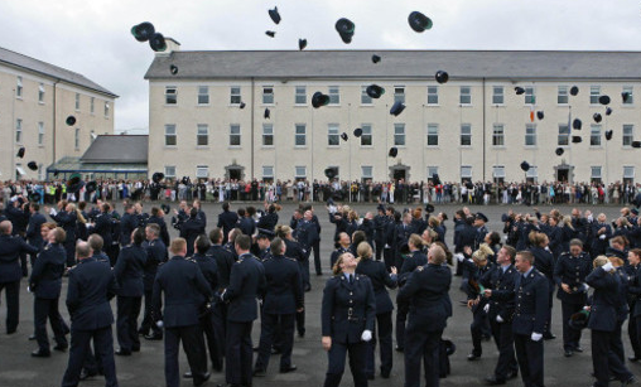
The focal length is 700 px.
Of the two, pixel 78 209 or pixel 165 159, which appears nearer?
pixel 78 209

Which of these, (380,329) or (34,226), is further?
(34,226)

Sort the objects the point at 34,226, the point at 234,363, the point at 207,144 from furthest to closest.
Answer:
the point at 207,144, the point at 34,226, the point at 234,363

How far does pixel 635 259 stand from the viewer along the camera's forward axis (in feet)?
30.8

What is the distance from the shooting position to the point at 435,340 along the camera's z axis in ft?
27.4

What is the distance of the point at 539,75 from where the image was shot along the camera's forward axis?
5148cm

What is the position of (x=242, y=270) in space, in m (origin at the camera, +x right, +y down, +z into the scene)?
(-0.97, 0.96, 8.88)

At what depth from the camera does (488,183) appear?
45.5m

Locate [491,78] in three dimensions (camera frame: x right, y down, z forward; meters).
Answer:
(12.63, -8.48, 51.22)

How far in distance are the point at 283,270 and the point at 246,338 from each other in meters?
1.01

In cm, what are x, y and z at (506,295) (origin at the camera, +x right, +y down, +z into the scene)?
(237, 130, 886)

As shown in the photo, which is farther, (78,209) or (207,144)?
(207,144)

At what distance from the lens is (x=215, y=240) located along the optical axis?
402 inches

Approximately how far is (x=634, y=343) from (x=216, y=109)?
45.6m

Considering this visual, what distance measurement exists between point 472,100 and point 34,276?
148 ft

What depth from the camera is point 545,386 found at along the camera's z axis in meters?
8.84

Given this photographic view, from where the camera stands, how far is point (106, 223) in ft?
53.8

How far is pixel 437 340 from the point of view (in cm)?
839

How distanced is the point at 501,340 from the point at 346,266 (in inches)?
100

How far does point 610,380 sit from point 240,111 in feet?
149

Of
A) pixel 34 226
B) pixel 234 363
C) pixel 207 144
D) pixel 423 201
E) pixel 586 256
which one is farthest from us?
pixel 207 144

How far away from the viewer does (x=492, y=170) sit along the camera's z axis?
51.5 metres

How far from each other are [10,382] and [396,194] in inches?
1460
